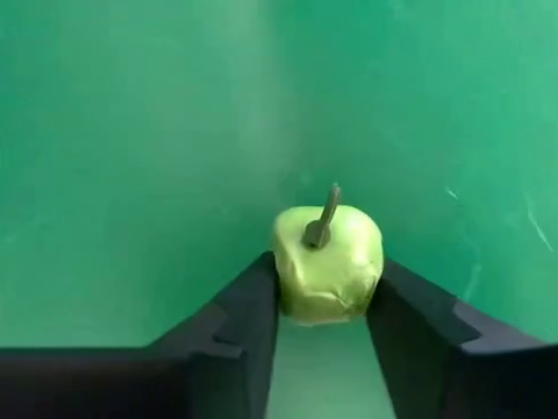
By my estimate, the small green apple at (328, 262) is 3.5 inches from the camera.
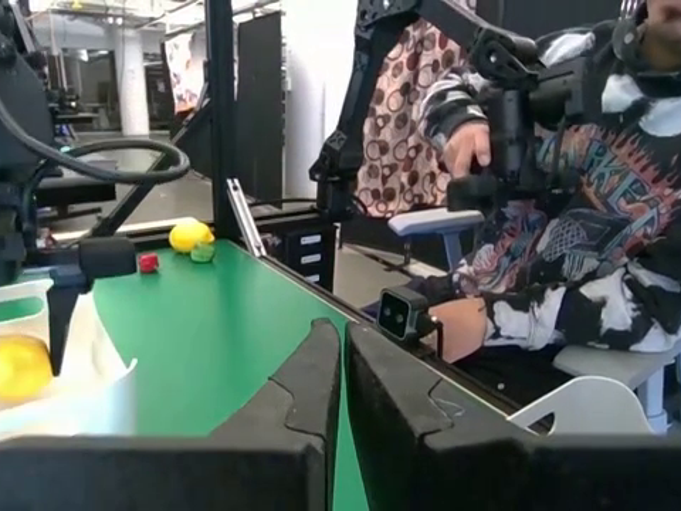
By my estimate, the table at (226, 320) is 20.5 inches from the camera.
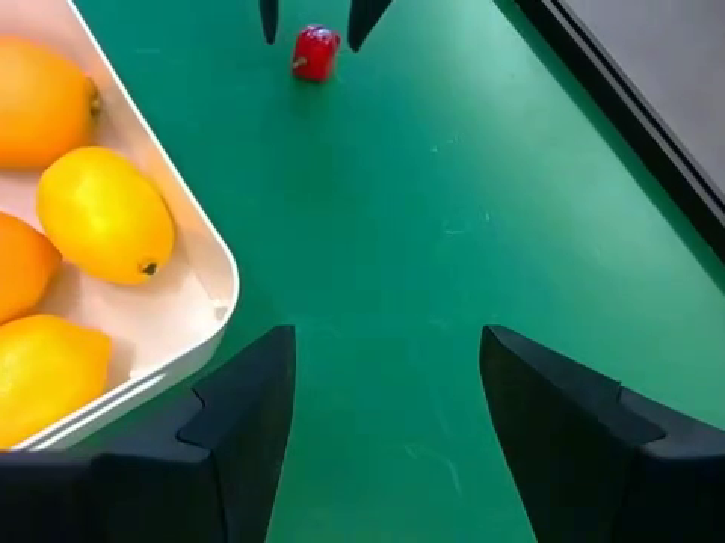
By my estimate, pixel (500, 493) is 9.8 inches from the camera.
